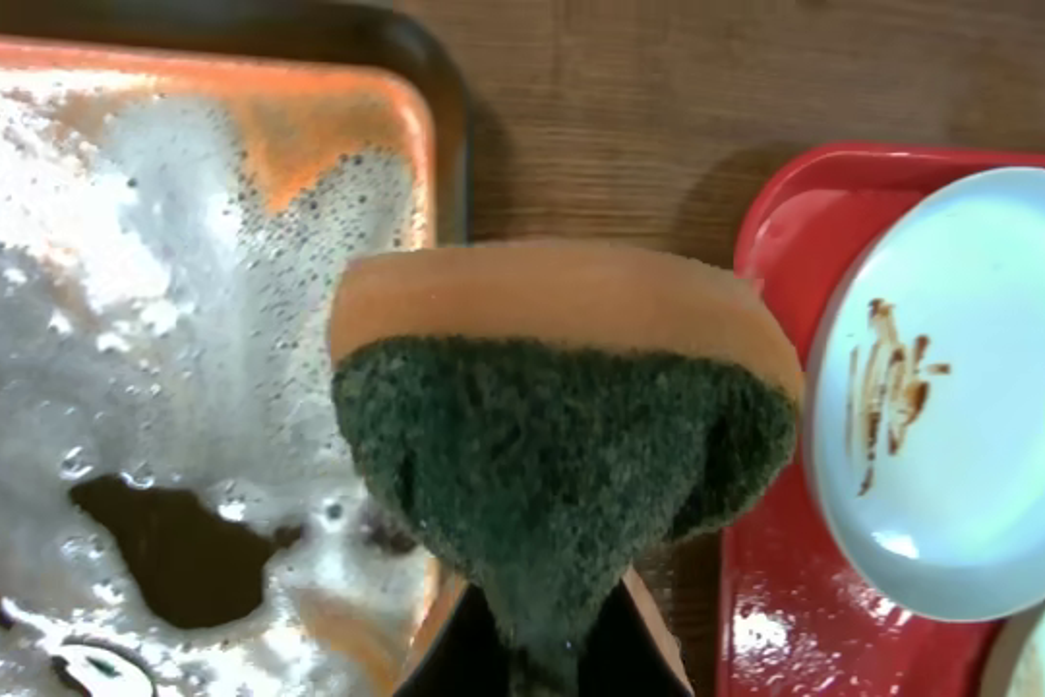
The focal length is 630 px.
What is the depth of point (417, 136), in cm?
19.2
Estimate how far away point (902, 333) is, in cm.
25.5
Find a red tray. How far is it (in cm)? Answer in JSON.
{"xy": [815, 637], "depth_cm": 26.4}
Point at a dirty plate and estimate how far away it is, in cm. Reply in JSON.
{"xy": [987, 407], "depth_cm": 27.2}
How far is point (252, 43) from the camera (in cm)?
17.4
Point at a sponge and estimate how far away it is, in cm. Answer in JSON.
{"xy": [567, 384], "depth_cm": 6.9}
